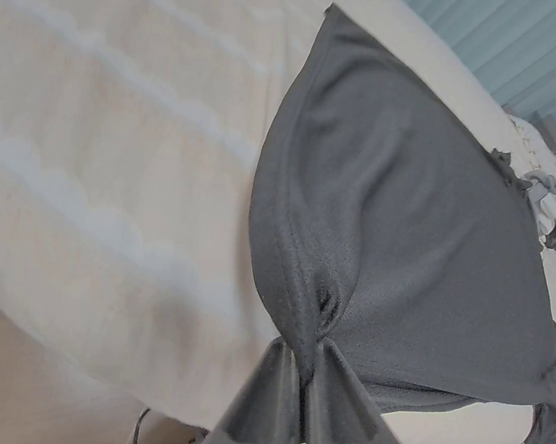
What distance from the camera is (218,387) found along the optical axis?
4.12 inches

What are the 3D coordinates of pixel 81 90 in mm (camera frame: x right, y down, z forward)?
(-101, -65, 109)

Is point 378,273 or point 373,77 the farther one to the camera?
point 373,77

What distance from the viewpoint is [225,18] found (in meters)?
0.182

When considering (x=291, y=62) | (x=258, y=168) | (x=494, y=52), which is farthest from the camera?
(x=494, y=52)

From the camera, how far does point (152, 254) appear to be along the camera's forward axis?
10.6cm

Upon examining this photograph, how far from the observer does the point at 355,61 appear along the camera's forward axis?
22.8 centimetres

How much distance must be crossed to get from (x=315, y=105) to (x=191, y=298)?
0.468 ft

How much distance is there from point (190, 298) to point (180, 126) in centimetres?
8.7

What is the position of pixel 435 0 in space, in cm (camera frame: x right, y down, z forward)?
(83.2, -119.0, 99.4)

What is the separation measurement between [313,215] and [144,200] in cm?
8.0

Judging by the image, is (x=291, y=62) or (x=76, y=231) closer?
(x=76, y=231)

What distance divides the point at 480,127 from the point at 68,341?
2.382ft

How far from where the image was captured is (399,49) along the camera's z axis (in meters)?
0.393

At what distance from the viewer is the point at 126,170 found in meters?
0.111

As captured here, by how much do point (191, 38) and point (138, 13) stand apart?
0.142 feet

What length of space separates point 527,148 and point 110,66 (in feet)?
5.055

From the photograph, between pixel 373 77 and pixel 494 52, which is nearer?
pixel 373 77

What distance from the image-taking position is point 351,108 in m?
0.195

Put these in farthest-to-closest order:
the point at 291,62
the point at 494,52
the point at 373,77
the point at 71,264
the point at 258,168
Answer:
1. the point at 494,52
2. the point at 373,77
3. the point at 291,62
4. the point at 258,168
5. the point at 71,264

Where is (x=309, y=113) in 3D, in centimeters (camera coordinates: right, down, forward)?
(2.0, -7.1, 16.4)

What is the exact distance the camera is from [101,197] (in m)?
0.102

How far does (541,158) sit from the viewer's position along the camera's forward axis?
0.848 meters
